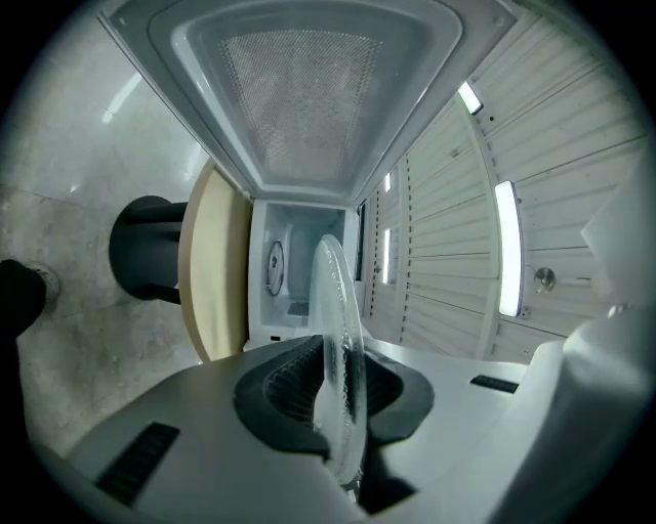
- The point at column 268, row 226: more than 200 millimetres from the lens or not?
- yes
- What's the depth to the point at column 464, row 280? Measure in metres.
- 1.813 metres
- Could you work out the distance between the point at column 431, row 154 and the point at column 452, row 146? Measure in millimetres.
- 625 millimetres
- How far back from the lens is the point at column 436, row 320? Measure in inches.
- 89.7 inches
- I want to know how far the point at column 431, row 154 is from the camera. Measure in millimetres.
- 2461 millimetres
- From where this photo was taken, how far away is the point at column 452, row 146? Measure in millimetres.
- 1879 millimetres
